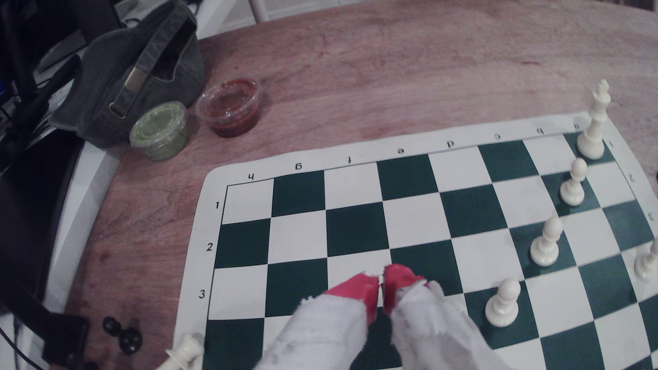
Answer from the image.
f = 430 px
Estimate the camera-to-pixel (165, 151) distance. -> 32.4 cm
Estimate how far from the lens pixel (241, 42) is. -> 44.7 cm
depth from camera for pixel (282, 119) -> 33.6 cm
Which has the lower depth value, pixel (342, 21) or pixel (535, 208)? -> pixel (535, 208)
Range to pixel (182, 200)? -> 29.4 cm
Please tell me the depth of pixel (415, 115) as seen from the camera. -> 31.6 cm
